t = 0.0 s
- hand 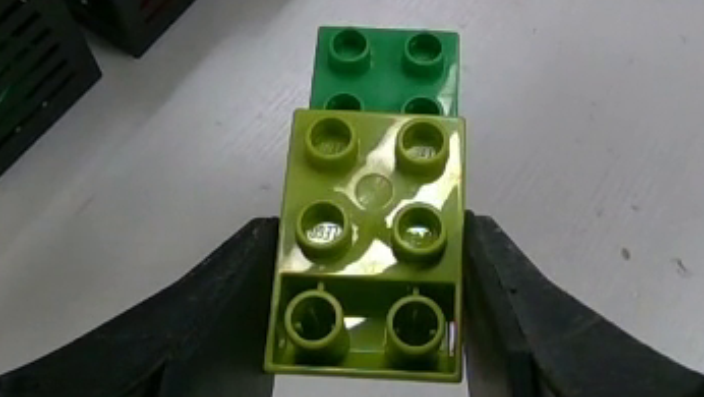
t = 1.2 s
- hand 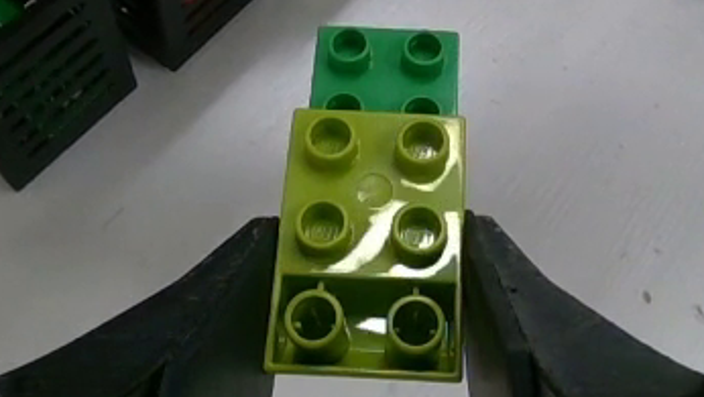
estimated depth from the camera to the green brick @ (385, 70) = 15 centimeters.
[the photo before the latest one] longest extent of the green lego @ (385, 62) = 3 centimeters.
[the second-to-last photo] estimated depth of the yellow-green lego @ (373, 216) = 13 centimeters.
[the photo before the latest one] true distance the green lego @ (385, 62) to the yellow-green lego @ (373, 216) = 3 centimeters.
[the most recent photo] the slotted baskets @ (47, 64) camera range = 32 centimeters.
